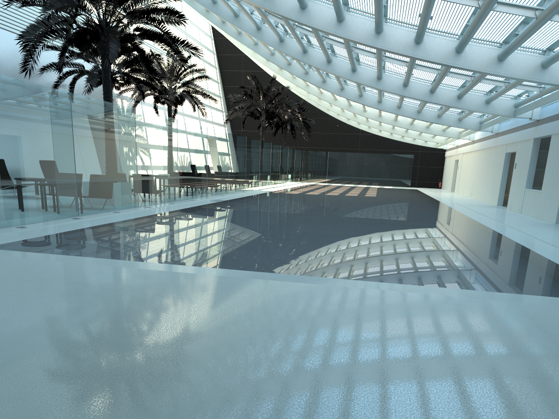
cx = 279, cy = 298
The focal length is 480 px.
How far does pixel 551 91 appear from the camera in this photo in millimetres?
12983

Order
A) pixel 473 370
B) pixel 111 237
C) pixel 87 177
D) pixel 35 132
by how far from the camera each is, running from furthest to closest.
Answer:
1. pixel 87 177
2. pixel 35 132
3. pixel 111 237
4. pixel 473 370

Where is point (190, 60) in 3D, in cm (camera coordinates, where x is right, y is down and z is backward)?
(-660, -1756, -3522)

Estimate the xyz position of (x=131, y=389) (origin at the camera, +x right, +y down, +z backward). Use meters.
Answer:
(-0.88, 0.54, -2.82)

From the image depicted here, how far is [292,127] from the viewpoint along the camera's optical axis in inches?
1514

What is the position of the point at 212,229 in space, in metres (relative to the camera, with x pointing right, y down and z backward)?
(-1.43, -1.46, -10.09)

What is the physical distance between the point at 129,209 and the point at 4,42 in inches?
398

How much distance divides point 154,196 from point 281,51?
767 cm

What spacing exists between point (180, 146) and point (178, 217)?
5.23 m

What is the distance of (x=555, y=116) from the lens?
14806mm

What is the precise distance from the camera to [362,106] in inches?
1125

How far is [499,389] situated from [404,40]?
10.6 meters

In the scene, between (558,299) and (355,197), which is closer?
(558,299)

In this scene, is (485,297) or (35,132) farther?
(35,132)

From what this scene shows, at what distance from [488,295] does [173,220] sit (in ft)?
25.6

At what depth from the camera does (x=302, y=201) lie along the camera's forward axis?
19320mm

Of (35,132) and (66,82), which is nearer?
(35,132)

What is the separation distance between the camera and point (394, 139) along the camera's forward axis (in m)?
39.9

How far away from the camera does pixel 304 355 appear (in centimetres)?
343

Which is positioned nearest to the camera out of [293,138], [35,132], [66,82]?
[35,132]

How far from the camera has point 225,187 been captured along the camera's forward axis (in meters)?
21.1

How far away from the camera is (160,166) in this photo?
14735 mm

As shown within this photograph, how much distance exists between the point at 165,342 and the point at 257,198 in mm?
16801
